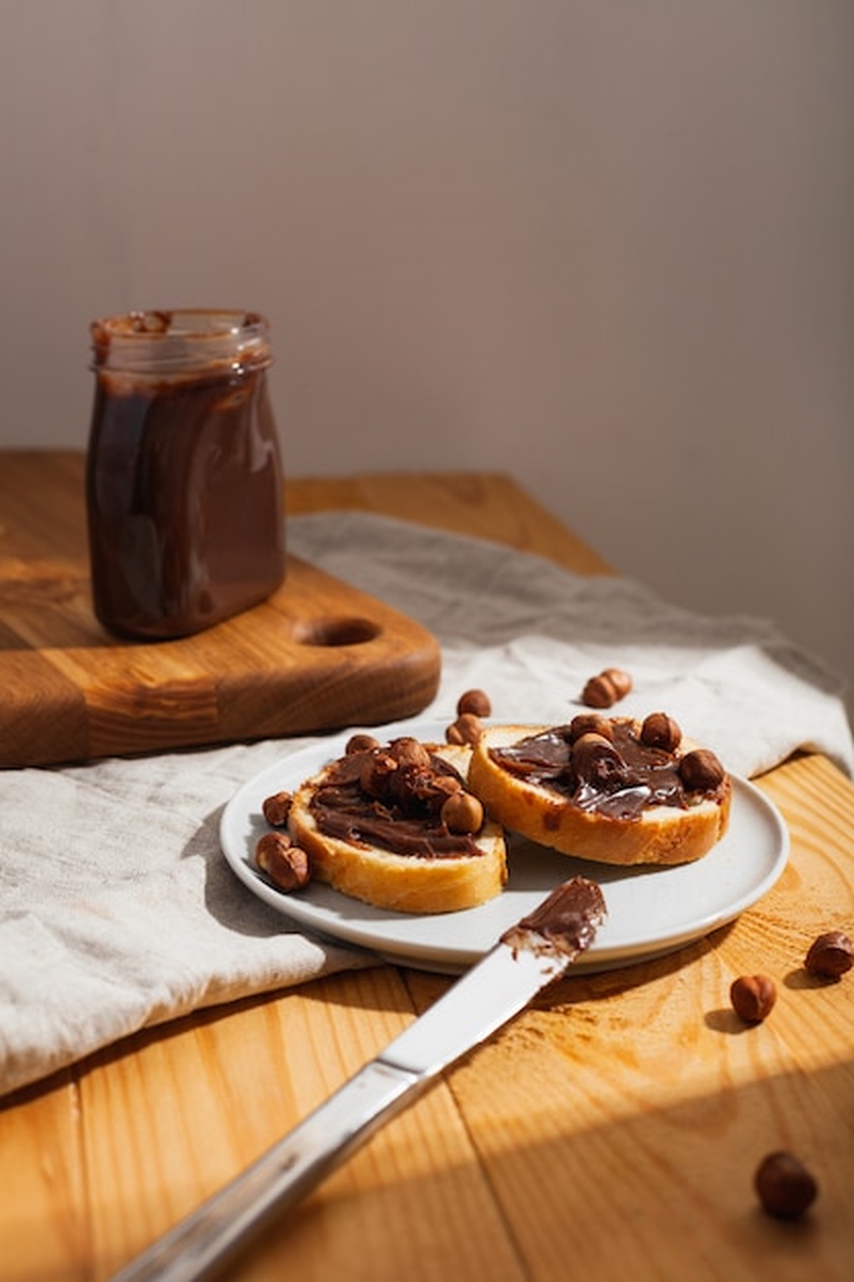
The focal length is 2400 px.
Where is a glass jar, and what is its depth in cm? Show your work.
Position in the image: (181, 469)
Edge pixels: (181, 633), (185, 310)
Apparent size = sqrt((185 - 181)^2 + (633 - 310)^2) = 323 px
Actual size: about 13.8 cm
Depth = focal length * actual size / apparent size = 2400 * 13.8 / 323 = 102.5 cm
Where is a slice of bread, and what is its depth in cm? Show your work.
Position in the image: (603, 789)
Edge pixels: (470, 766), (728, 812)
Apparent size = sqrt((728 - 470)^2 + (812 - 766)^2) = 262 px
Actual size: about 9.2 cm
Depth = focal length * actual size / apparent size = 2400 * 9.2 / 262 = 84.3 cm
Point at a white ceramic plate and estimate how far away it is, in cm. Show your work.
Position in the image: (531, 877)
Edge pixels: (228, 861), (760, 893)
Apparent size = sqrt((760 - 228)^2 + (893 - 861)^2) = 533 px
Actual size: about 18.2 cm
Depth = focal length * actual size / apparent size = 2400 * 18.2 / 533 = 82.0 cm
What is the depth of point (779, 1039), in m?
0.76
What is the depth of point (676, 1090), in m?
0.73
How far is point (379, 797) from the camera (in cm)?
84.5
